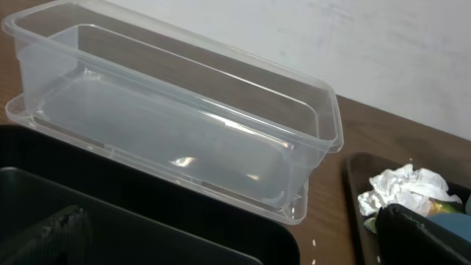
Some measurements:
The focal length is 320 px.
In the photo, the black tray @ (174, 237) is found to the left of the gripper.
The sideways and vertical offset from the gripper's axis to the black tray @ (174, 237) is 1.9 inches to the left and 5.7 inches down.
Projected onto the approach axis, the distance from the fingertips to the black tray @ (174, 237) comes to 4.9 inches.
